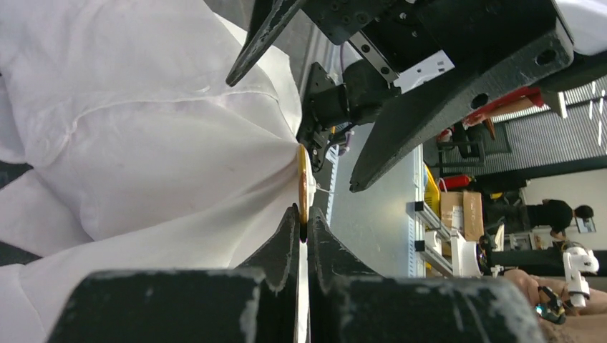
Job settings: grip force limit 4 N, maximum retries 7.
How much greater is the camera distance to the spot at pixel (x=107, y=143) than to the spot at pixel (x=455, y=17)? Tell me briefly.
Roughly 6.4 cm farther from the camera.
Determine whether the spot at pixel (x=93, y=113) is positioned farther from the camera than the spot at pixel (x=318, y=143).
no
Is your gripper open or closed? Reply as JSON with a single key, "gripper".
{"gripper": "closed"}
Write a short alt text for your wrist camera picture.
A robot's wrist camera looks past dark gripper fingers at white fabric, with a cluttered workshop in the background.
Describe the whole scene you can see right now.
White cloth fills much of the left side of your view, with your dark gripper fingers at the bottom edge. Another black robotic gripper reaches in from the top. On the right is a tilted view of a workshop with a grey floor, boxes, shelves and other equipment.
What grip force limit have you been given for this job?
4 N
